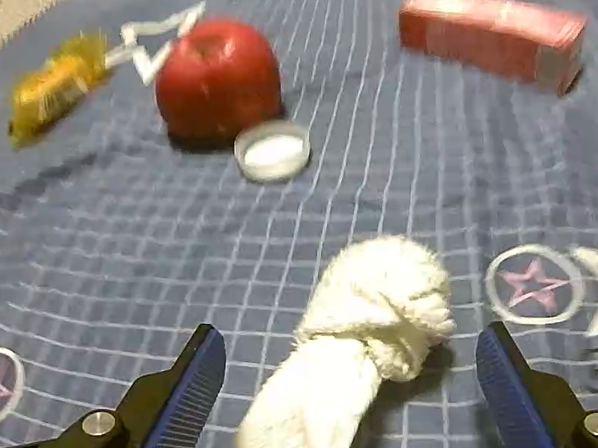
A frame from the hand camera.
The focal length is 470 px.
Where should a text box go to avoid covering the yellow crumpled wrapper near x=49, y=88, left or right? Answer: Right.
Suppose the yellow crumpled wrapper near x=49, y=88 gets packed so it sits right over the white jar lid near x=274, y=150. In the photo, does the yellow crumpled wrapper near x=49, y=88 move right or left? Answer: Right.
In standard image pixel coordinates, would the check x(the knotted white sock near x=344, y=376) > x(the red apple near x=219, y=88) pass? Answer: Yes.
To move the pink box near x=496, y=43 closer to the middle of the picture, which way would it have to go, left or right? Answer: Left.
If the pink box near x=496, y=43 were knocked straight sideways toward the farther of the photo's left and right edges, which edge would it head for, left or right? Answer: Left.
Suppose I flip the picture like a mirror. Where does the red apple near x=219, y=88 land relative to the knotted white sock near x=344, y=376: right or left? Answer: Right.
